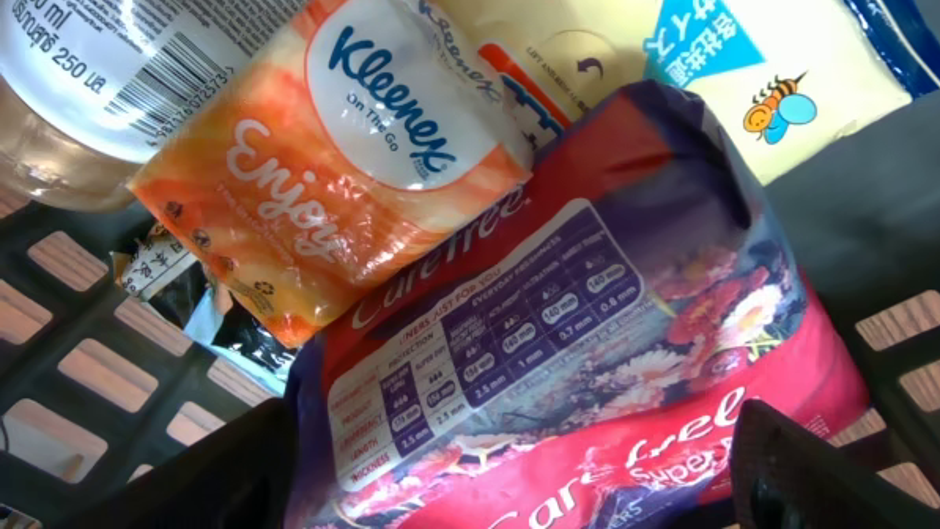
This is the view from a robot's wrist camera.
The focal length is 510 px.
Question: Tell me whether the bottle at (x=95, y=57) is left or right of the end effector.
Answer: left

Question: Tell me whether the orange soft tissue pack at (x=340, y=167) is left or right of the end effector.
Answer: left

Question: Tell me whether the bag at (x=677, y=41) is left or right of the end effector.
Answer: right

Question: Tell me whether the purple-and-red plastic pack at (x=583, y=355) is left or right of the end effector.
Answer: right

Question: From the camera, how far is the orange soft tissue pack at (x=340, y=167) in cm?
Answer: 9.9 centimeters

Question: Would moving the gripper 10 centimeters in its pointing direction leave it still before the bag at (x=677, y=41)? True or false?
Answer: false

Question: What move in the gripper's own frame would carry the fingertips to the Carefree pack at (x=550, y=340) in cm?
Answer: 0.9 centimeters to the right; 1.7 centimeters up; 0.4 centimeters forward

Question: please estimate depth for the purple-and-red plastic pack at (x=583, y=355)
Measure in cm.
Answer: 9.0 centimeters

